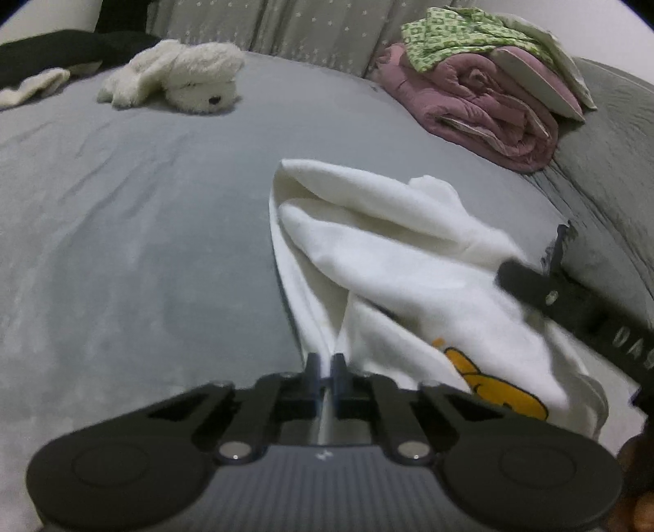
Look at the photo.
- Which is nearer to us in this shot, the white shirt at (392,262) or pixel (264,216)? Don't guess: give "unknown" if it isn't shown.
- the white shirt at (392,262)
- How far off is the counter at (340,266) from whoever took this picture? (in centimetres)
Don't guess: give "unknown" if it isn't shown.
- unknown
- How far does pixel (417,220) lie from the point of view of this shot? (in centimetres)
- roughly 18.1 centimeters
